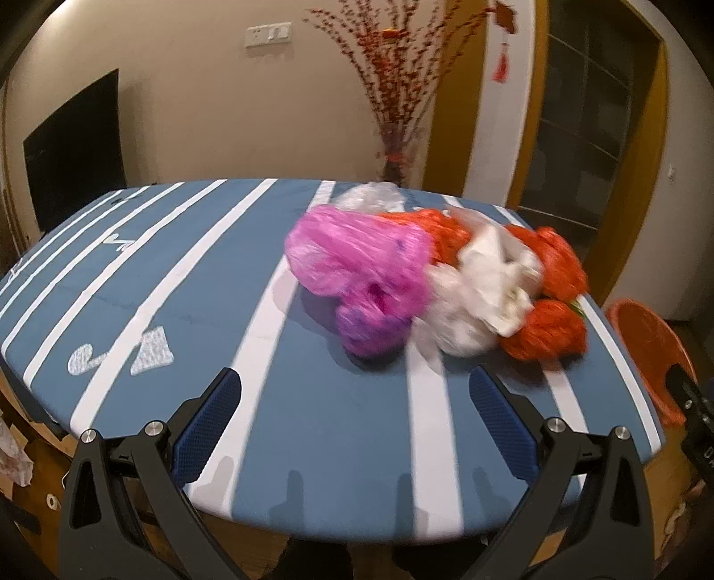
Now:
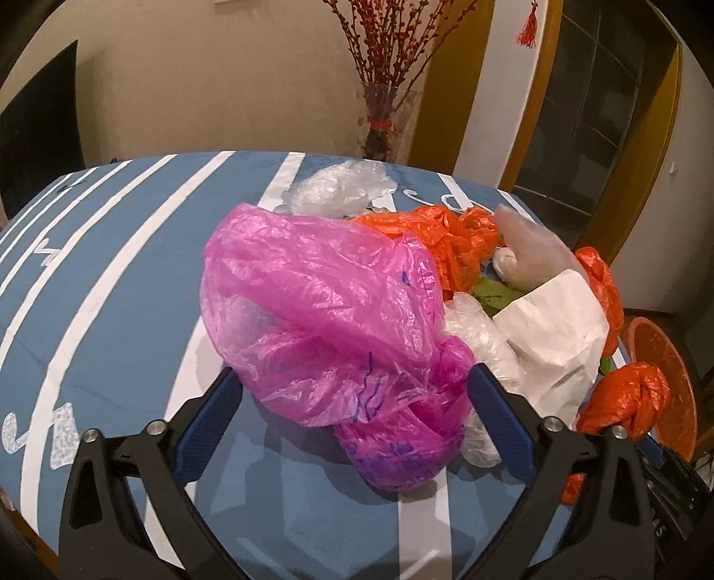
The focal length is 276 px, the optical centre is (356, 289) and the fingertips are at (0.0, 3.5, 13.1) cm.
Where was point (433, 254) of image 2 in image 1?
[427, 235]
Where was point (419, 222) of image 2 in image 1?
[416, 217]
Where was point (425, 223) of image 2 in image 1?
[420, 217]
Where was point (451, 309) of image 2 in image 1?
[434, 266]
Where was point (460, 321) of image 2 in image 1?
[439, 274]
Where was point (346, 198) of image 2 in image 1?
[369, 205]
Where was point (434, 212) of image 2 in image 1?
[428, 212]
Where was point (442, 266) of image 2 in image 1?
[435, 244]
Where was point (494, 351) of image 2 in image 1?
[458, 288]
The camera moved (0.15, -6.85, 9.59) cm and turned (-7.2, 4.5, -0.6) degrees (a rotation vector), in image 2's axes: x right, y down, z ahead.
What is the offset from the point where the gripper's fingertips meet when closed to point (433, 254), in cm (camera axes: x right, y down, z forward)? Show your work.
Match in image 1: (427, 235)
Lens distortion: small
With the camera's turn undone = (427, 235) rotated by (7.2, -4.5, 0.6) degrees = (407, 200)
Parallax in y = 200 - 254 = -54 px
Pixels from centre = 200 - 289 = -89 px
Depth = (focal length * move down - pixels from centre * move ahead) / parallax = (276 * (-6.85) - (-89) * 9.59) / (-54) = (-1890.6 - (-853.51)) / (-54) = -1037.09 / (-54) = 19.2 cm
Right of the camera ≈ 5.6 cm
Down from the camera ≈ -2.6 cm
Offset = (right, down, depth) - fingertips = (5.6, -2.6, 19.2) - (0.0, 3.5, 13.1) = (5.6, -6.1, 6.1) cm
Would the fingertips close on that exact spot? no
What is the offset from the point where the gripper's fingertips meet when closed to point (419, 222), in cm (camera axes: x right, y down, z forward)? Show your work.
Match in image 1: (416, 217)
Lens distortion: small
With the camera's turn undone = (416, 217) rotated by (7.2, -4.5, 0.6) degrees = (397, 180)
Parallax in y = 180 - 222 = -42 px
Pixels from centre = 180 - 289 = -109 px
Depth = (focal length * move down - pixels from centre * move ahead) / parallax = (276 * (-6.85) - (-109) * 9.59) / (-42) = (-1890.6 - (-1045.31)) / (-42) = -845.29 / (-42) = 20.1 cm
Right of the camera ≈ 4.8 cm
Down from the camera ≈ -5.1 cm
Offset = (right, down, depth) - fingertips = (4.8, -5.1, 20.1) - (0.0, 3.5, 13.1) = (4.8, -8.6, 7.0) cm
Would the fingertips close on that exact spot? no
